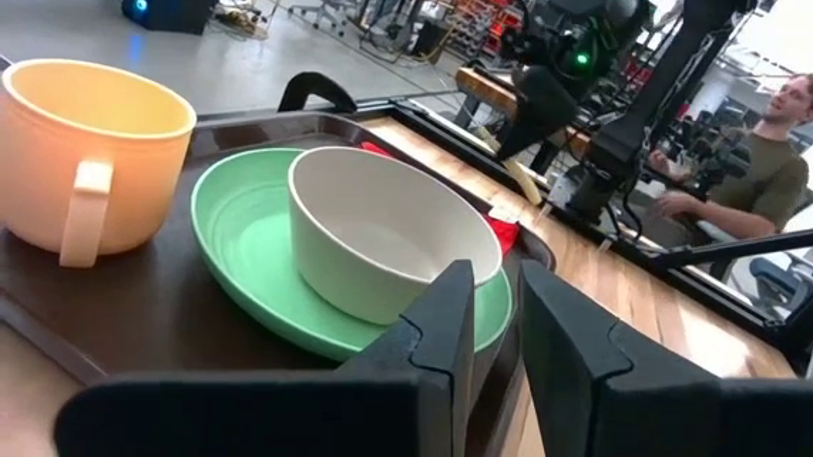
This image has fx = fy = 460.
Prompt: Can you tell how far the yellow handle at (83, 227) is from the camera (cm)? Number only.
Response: 21.8

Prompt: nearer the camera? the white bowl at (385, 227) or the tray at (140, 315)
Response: tray

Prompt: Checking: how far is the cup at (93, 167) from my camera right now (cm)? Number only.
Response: 22.0

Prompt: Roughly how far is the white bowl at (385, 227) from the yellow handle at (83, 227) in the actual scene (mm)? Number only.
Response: 229

